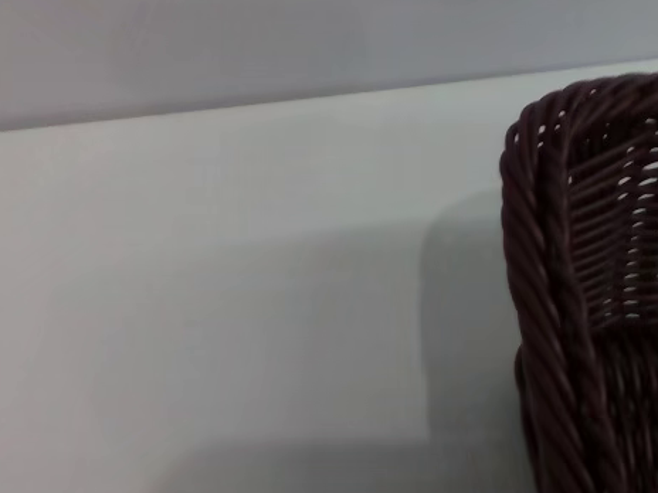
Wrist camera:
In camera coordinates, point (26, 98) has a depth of four hundred fifty-nine millimetres.
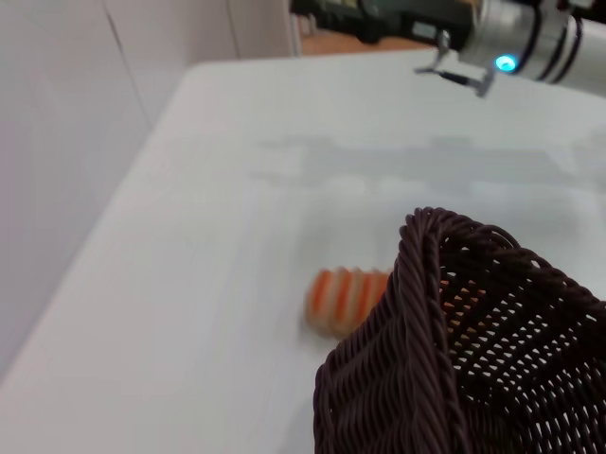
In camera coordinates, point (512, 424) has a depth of four hundred thirty millimetres.
